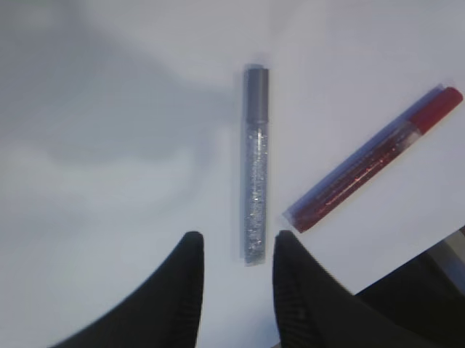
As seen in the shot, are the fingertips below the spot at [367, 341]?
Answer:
no
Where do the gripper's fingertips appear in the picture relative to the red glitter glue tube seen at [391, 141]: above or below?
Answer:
below
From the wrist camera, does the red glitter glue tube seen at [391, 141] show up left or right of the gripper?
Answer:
right
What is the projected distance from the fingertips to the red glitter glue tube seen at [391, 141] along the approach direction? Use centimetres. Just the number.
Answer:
10.9
